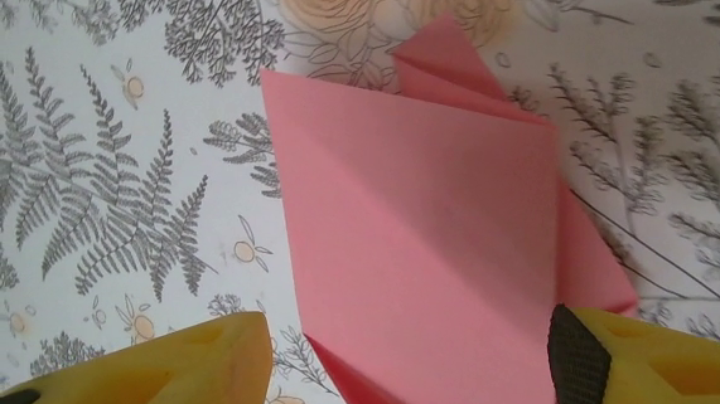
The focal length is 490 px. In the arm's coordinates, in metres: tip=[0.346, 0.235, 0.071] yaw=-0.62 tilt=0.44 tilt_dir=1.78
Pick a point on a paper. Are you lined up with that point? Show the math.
Paper: at (441, 249)
Going straight down, the gripper lands at: (469, 244)
Offset right in the picture ≈ -0.008 m
Offset up in the picture ≈ -0.003 m
Picture right, in the arm's axes = (cos(yaw), sin(yaw)) = (cos(-0.62), sin(-0.62)) = (0.814, -0.581)
Picture up, in the arm's axes = (-sin(yaw), cos(yaw)) = (0.581, 0.814)
Move = offset right × picture right + offset up × picture up = -0.008 × (0.814, -0.581) + (-0.003) × (0.581, 0.814) = (-0.008, 0.002) m
Target = tip + move = (0.346, 0.235) + (-0.008, 0.002) = (0.338, 0.237) m
Distance to move = √((-0.008)² + 0.002²) = 0.008 m
Lined up (within 0.02 m)? 0.008 < 0.02, so yes
